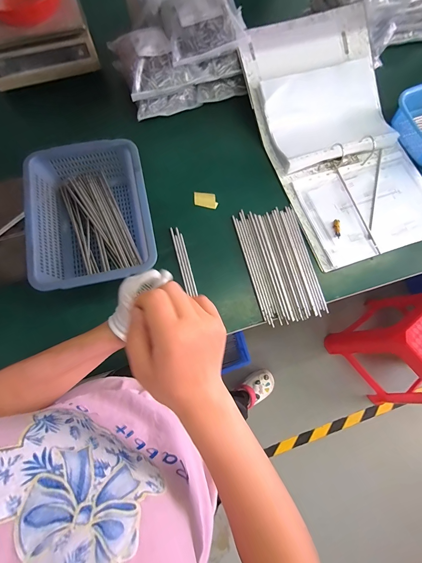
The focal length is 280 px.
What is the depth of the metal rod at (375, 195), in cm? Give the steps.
Edges: (380, 149), (369, 230)
True size ≈ 19.6 cm
Apparent size = √((380 − 369)² + (230 − 149)²) = 82 px
Depth = focal length × true size / apparent size = 280 × 19.6 / 82 = 66.9 cm
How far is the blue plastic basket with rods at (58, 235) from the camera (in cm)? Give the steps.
Edges: (91, 141), (91, 285)
True size ≈ 30.1 cm
Apparent size = 285 − 141 = 144 px
Depth = focal length × true size / apparent size = 280 × 30.1 / 144 = 58.5 cm
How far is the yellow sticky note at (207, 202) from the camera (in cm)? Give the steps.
Edges: (193, 199), (218, 203)
True size ≈ 5.8 cm
Apparent size = √((218 − 193)² + (203 − 199)²) = 25 px
Depth = focal length × true size / apparent size = 280 × 5.8 / 25 = 65.0 cm
